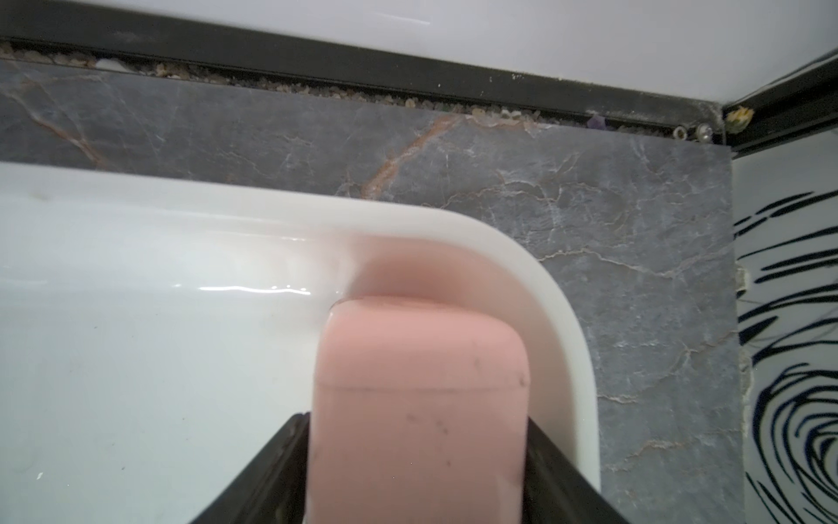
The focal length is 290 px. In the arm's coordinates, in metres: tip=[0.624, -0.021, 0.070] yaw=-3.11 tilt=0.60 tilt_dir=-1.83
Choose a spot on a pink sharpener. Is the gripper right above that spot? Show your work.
Pink sharpener: at (421, 400)
Spot straight below the gripper: (411, 427)
Error right in the image ≈ -0.004 m
Error up in the image ≈ 0.019 m
Image right, in the arm's axes = (cos(yaw), sin(yaw)) = (cos(-3.11), sin(-3.11)) = (-1.000, -0.032)
Image up, in the arm's axes = (-sin(yaw), cos(yaw)) = (0.032, -1.000)
Move = error right × image right + error up × image up = -0.004 × (-1.000, -0.032) + 0.019 × (0.032, -1.000) = (0.005, -0.019) m
Goal = tip + move = (0.624, -0.021) + (0.005, -0.019) = (0.629, -0.040) m
Length of the move = √(0.005² + (-0.019)²) = 0.01965 m
Lined up (within 0.02 m)? 0.01965 < 0.02, so yes
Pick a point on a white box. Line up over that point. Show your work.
White box: at (571, 363)
Spot straight below the gripper: (411, 427)
Error right in the image ≈ 0.040 m
Error up in the image ≈ 0.023 m
Image right, in the arm's axes = (cos(yaw), sin(yaw)) = (cos(-3.11), sin(-3.11)) = (-1.000, -0.032)
Image up, in the arm's axes = (-sin(yaw), cos(yaw)) = (0.032, -1.000)
Move = error right × image right + error up × image up = 0.040 × (-1.000, -0.032) + 0.023 × (0.032, -1.000) = (-0.039, -0.024) m
Goal = tip + move = (0.624, -0.021) + (-0.039, -0.024) = (0.585, -0.045) m
Length of the move = √((-0.039)² + (-0.024)²) = 0.046 m
Lined up to begin with (within 0.02 m)? 0.046 ≥ 0.02, so no
